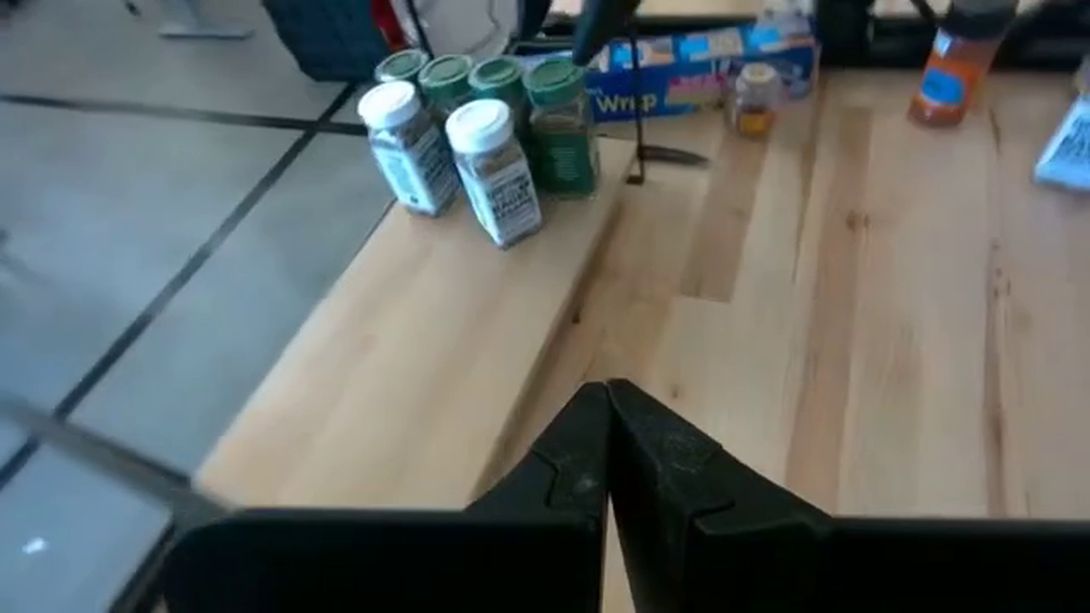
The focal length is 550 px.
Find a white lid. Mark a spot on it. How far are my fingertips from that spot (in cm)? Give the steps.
Where the fingertips would meet: at (599, 408), depth ≈ 11.0 cm
White lid: at (479, 125), depth ≈ 36.5 cm
Ahead = object depth - fingertip depth = 36.5 - 11.0 = 25.5 cm
Right of the fingertips ≈ -5.6 cm
Down from the fingertips ≈ -14.3 cm
Straight-line distance = √(ahead² + right² + down²) = √(25.5² + (-5.6)² + (-14.3)²) = 29.8 cm
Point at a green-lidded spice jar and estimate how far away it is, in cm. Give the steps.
Position in the image: (562, 120)
Opposite edges: (555, 58), (570, 197)
Apparent size = √((570 - 555)² + (197 - 58)²) = 140 px
Real size ≈ 10.6 cm
Distance from the camera = focal length · real size / apparent size = 550 · 10.6 / 140 = 41.6 cm
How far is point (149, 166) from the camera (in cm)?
240.4
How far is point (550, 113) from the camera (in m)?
0.40
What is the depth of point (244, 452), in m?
0.38
